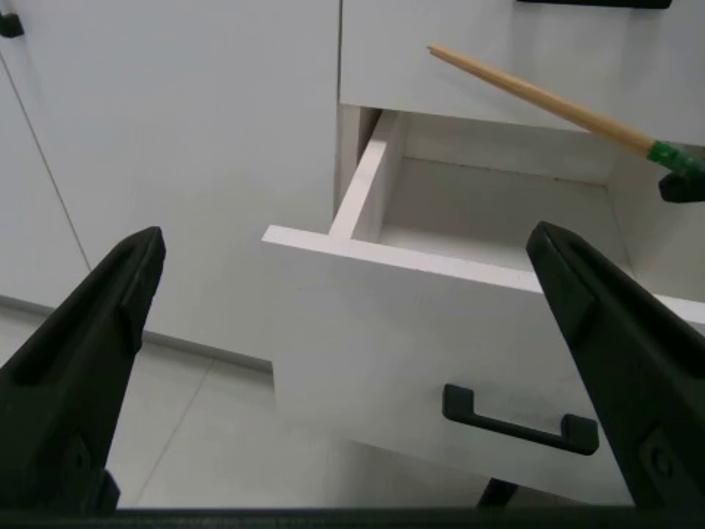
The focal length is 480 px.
the surface at <270, 244> to the drawer at <435, 281> straight line: 4.2 inches
estimated 3D distance, the surface at <555, 434> to the surface at <492, 155>: 17.0 inches
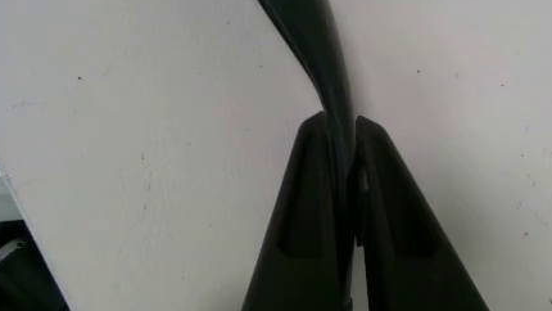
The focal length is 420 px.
the surface at <244, 115> to the surface at <126, 278> straight line: 2.3 inches
estimated 3D distance, the surface at <374, 168> to the surface at <402, 9>: 2.1 inches
